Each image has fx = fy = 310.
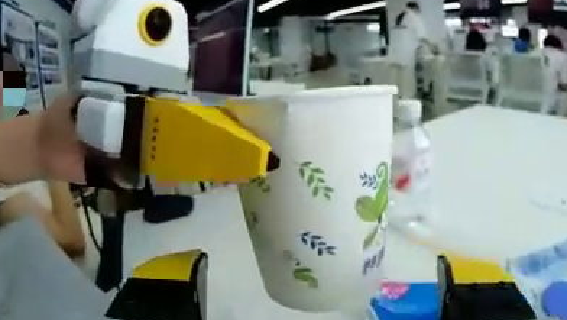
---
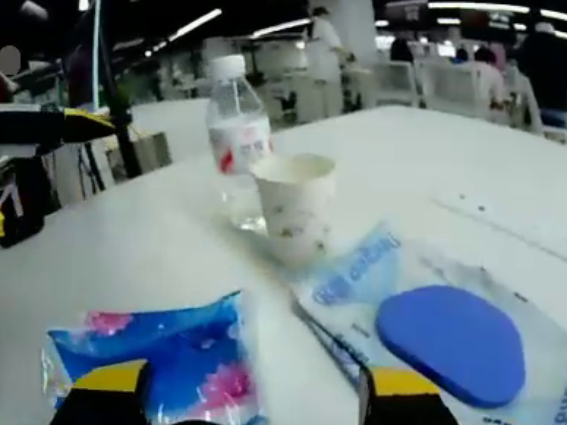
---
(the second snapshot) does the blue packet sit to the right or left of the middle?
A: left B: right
A: left

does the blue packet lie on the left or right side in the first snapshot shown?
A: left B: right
B: right

